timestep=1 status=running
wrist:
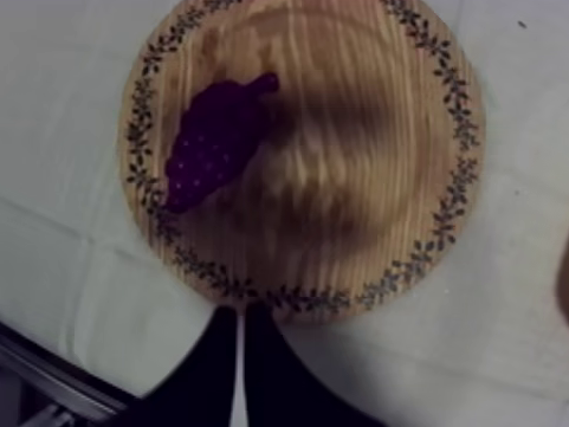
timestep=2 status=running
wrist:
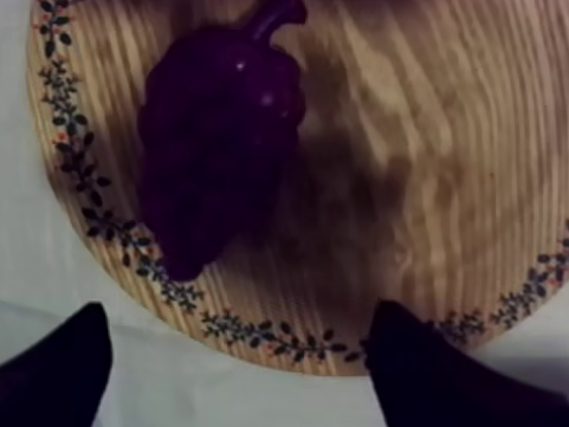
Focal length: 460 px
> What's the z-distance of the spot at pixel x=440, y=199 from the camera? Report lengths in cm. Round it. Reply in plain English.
Approximately 21 centimeters.
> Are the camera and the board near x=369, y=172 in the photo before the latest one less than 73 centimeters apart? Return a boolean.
True
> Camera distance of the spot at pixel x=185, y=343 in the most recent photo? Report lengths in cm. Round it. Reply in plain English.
Approximately 26 centimeters.
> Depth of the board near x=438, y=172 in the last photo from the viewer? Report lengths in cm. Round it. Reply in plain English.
The depth is 21 centimeters.
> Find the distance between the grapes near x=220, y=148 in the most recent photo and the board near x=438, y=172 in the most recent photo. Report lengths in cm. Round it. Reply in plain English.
I'd say 10 centimeters.
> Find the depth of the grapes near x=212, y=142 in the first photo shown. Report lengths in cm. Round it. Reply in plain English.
It's 34 centimeters away.
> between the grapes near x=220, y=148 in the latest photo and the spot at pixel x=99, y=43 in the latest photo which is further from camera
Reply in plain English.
Farther: the spot at pixel x=99, y=43 in the latest photo
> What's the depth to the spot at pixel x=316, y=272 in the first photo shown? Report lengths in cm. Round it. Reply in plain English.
About 37 centimeters.
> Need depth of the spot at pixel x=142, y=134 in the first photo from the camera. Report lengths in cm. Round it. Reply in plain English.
It's about 38 centimeters away.
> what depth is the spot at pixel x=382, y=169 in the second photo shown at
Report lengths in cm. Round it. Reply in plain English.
Roughly 21 centimeters.
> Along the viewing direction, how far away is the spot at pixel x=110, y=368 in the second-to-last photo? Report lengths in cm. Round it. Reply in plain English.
40 centimeters from the camera.
